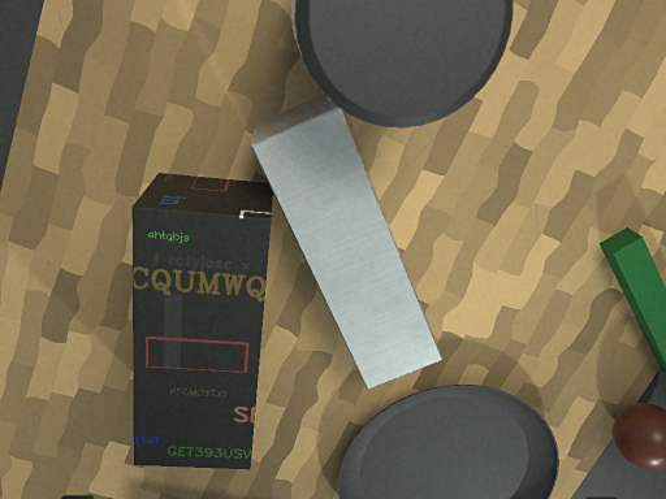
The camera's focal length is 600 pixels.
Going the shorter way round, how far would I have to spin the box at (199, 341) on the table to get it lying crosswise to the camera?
83°
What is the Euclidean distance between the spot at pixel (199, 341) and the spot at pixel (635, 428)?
26.7 cm
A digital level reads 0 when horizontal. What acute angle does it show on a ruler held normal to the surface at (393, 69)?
90°
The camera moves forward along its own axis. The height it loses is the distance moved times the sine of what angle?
68°
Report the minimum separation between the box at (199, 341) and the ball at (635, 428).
22.5 cm
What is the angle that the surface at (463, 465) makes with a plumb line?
90°
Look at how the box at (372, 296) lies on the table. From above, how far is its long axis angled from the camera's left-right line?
67°
